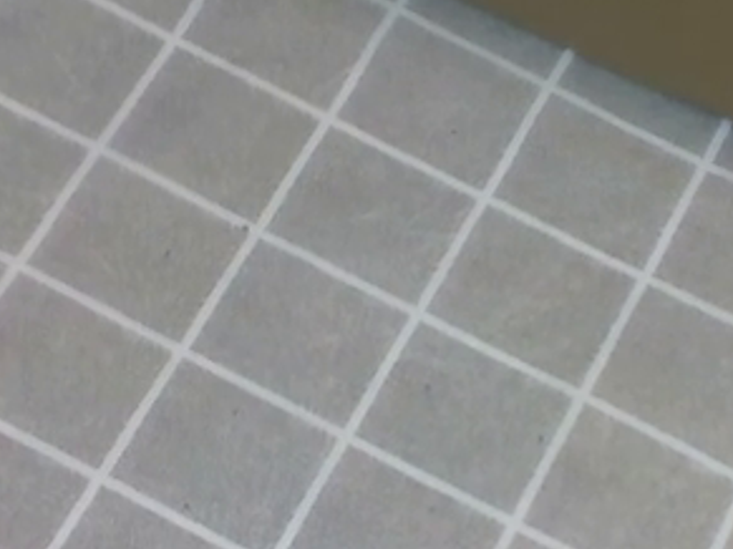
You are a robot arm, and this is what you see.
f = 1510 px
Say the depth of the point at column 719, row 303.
about 40.0 cm
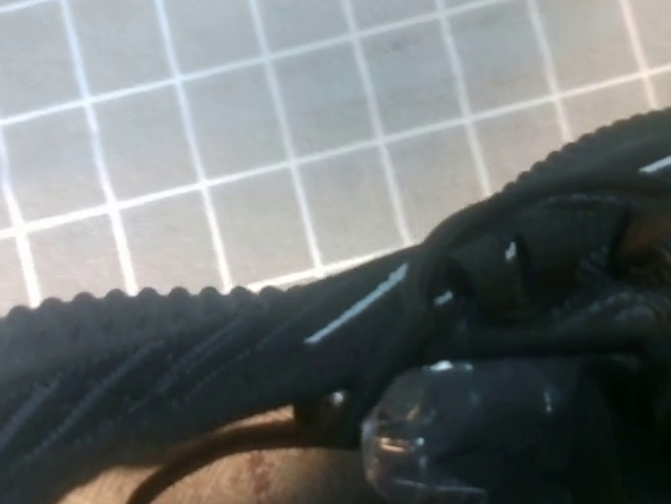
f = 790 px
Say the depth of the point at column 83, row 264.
about 33.5 cm
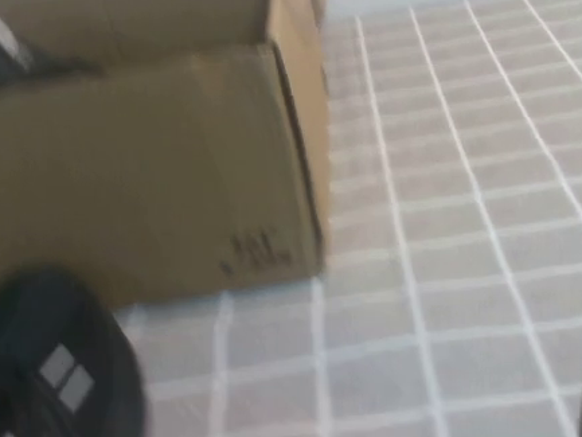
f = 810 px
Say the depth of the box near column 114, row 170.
about 38.9 cm
